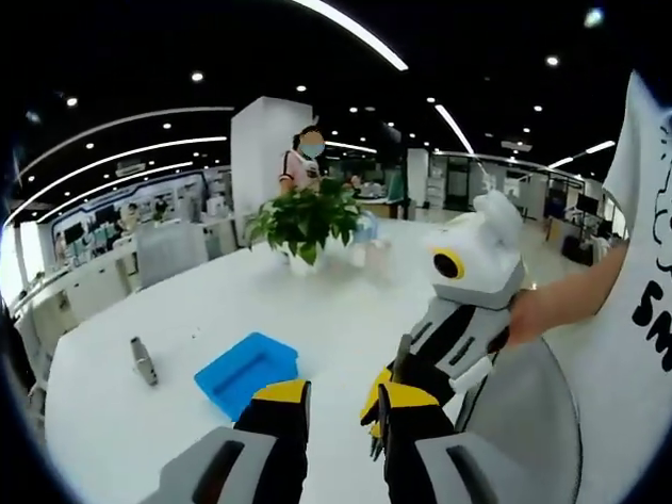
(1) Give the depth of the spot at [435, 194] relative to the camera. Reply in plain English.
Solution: About 571.8 cm.
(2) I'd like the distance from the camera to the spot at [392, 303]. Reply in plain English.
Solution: I'd say 59.4 cm.
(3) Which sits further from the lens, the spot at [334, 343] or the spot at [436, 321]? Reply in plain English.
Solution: The spot at [334, 343], I'd say.
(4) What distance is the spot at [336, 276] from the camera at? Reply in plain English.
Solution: About 78.3 cm from the camera.
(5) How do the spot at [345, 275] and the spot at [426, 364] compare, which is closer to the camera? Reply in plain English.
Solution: The spot at [426, 364] is nearer the lens.
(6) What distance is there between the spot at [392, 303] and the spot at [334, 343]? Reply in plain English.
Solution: About 21.9 cm apart.
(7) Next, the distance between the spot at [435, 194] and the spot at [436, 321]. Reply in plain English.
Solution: My estimate is 637.8 cm.
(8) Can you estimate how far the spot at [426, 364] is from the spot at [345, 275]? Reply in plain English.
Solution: roughly 63.6 cm
